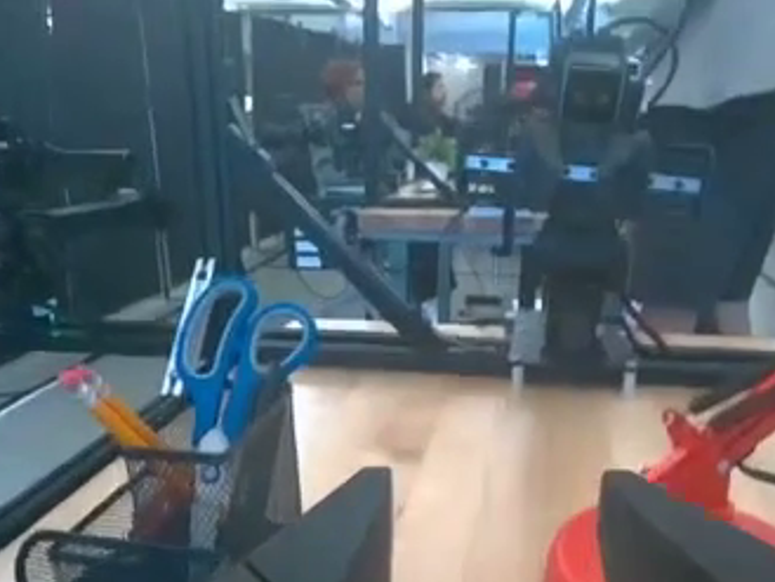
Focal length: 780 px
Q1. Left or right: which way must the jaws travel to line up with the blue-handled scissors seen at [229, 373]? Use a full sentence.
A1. In the photo, the blue-handled scissors seen at [229, 373] is found to the left of the gripper.

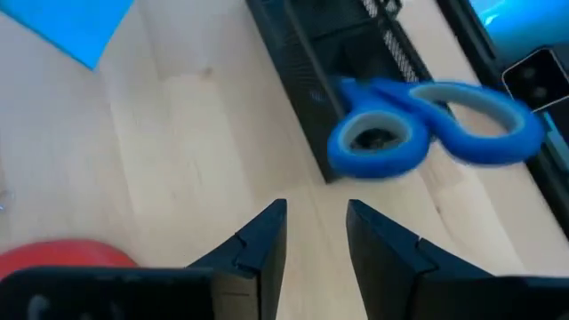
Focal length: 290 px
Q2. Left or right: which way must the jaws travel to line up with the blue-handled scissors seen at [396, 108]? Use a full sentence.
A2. In the photo, the blue-handled scissors seen at [396, 108] is found to the right of the gripper.

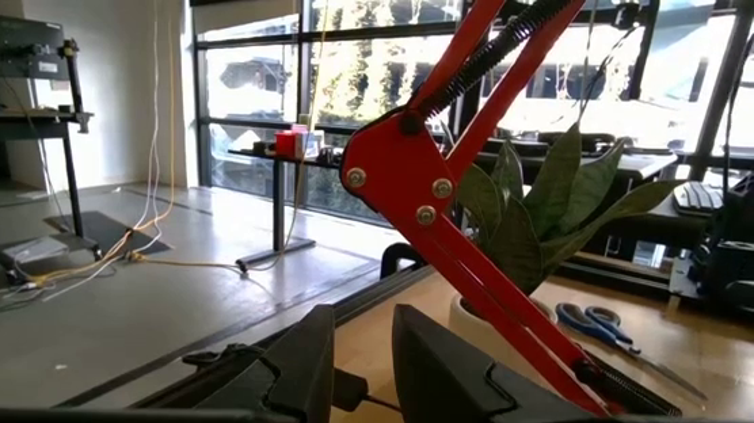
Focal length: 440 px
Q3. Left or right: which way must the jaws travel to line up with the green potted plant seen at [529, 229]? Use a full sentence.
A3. In the photo, the green potted plant seen at [529, 229] is found to the right of the gripper.

